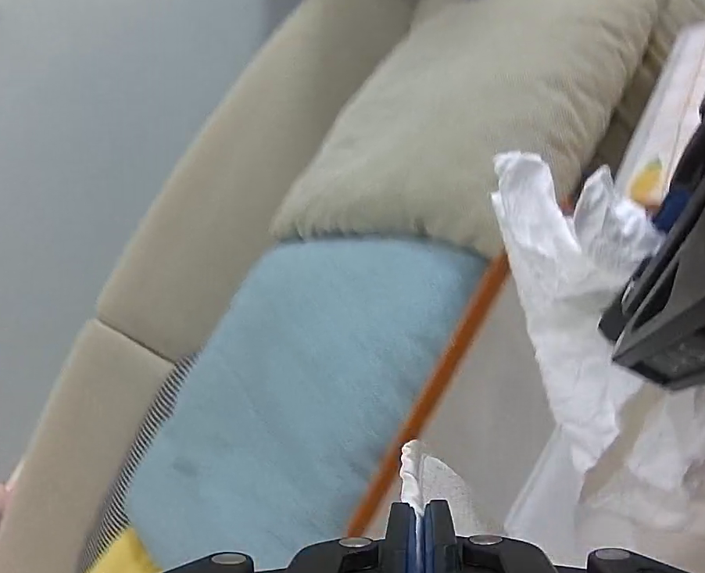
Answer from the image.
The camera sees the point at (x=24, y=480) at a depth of 95.6 cm.
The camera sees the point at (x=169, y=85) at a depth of 121.0 cm.
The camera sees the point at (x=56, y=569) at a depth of 90.1 cm.
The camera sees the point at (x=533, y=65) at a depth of 48.7 cm.
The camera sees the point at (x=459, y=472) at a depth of 33.2 cm.
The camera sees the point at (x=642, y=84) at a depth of 51.4 cm.
